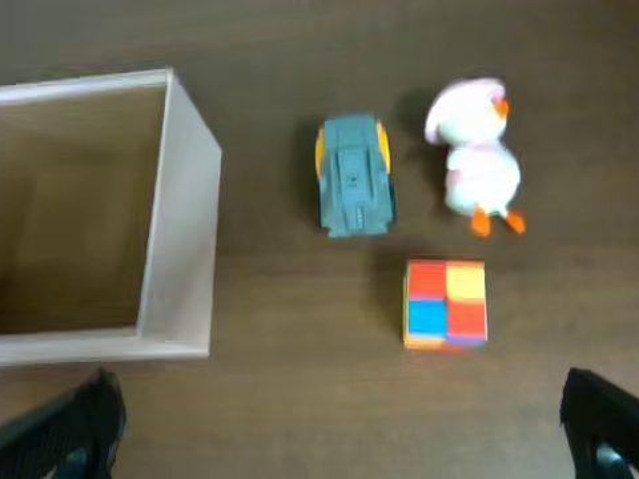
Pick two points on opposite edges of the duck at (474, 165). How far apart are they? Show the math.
Real size ≈ 12.0 cm
Edges: (460, 80), (486, 236)
Size in the image = sqrt((486 - 460)^2 + (236 - 80)^2) = 158 px
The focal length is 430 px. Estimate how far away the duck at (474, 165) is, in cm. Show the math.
Distance from the camera = focal length * real size / size in the image = 430 * 12.0 / 158 = 32.7 cm
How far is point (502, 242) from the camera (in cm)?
34.2
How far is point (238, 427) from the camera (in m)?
0.314
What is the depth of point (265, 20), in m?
0.448
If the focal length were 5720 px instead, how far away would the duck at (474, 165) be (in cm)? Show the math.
Distance from the camera = focal length * real size / size in the image = 5720 * 12.0 / 158 = 434.4 cm
